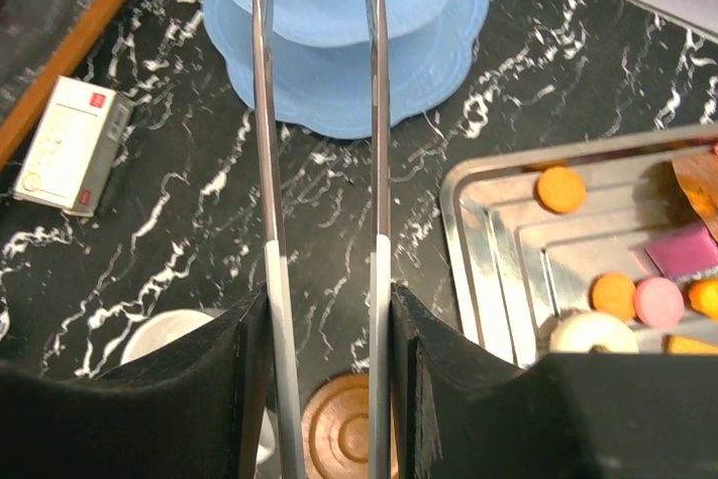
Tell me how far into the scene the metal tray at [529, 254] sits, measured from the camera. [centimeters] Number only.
40
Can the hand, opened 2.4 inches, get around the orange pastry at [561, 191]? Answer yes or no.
yes
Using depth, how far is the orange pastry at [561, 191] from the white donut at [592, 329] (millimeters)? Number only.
124
